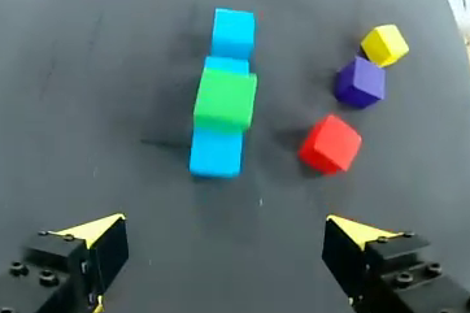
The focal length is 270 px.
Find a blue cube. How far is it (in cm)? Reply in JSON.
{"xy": [233, 33], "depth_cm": 19.3}
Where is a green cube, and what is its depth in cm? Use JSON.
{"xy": [225, 104], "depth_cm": 14.4}
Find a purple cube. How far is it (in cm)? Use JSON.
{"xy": [360, 82], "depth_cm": 19.3}
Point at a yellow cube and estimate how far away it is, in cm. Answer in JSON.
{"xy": [383, 46], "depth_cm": 21.4}
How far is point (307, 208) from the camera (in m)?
0.190
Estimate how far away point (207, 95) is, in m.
0.144
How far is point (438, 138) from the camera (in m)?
0.224
